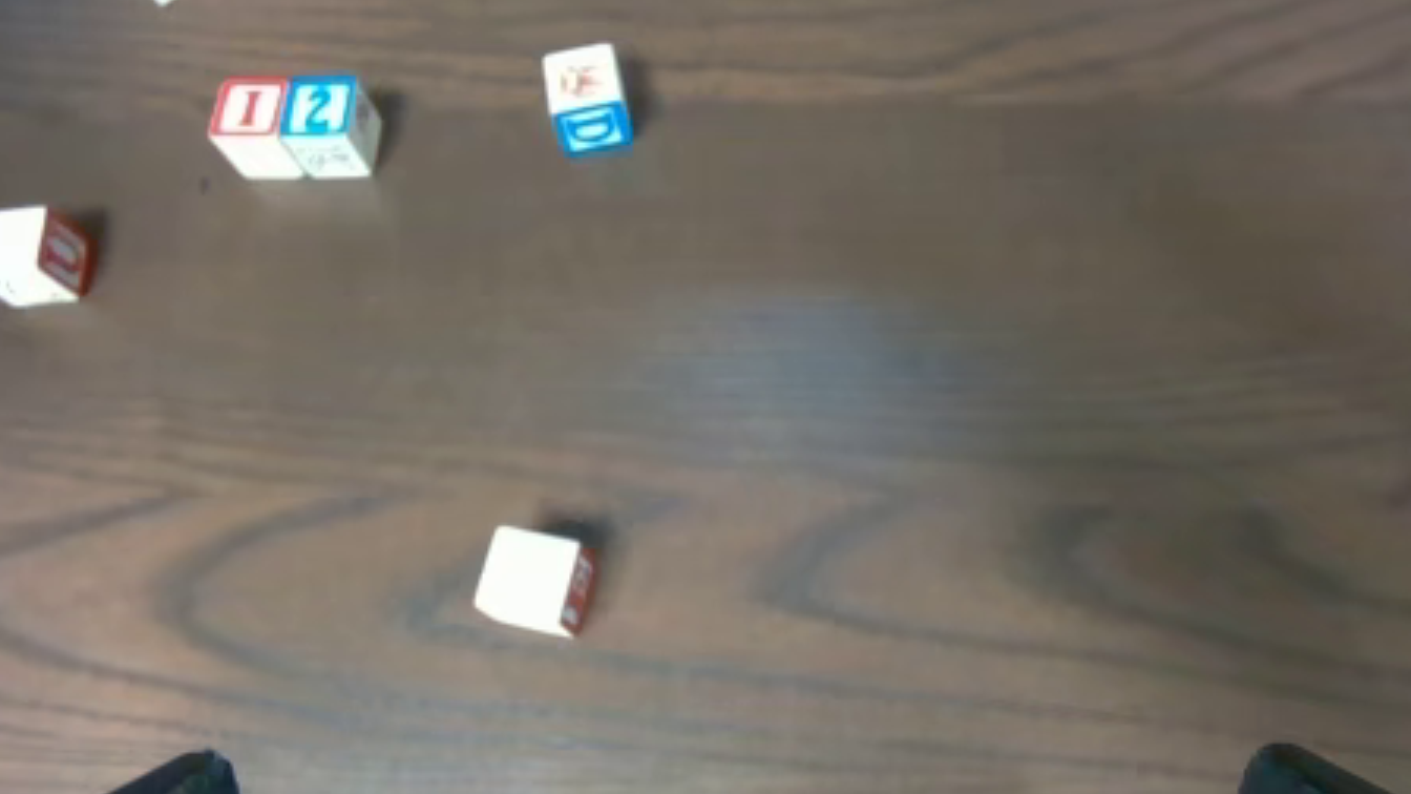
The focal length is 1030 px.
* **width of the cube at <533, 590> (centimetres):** 3.8
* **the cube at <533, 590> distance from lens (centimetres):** 35.2
